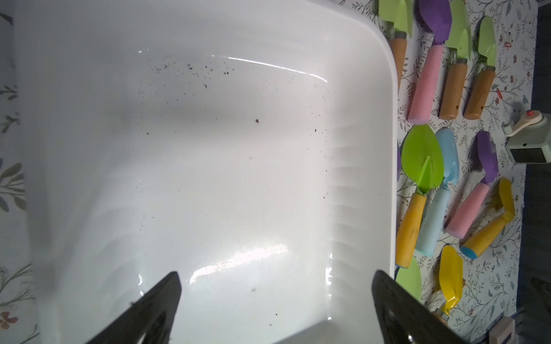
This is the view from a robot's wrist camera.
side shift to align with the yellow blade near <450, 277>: 297 millimetres to the right
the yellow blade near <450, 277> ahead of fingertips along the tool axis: 153 millimetres
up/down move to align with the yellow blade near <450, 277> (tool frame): 209 millimetres down
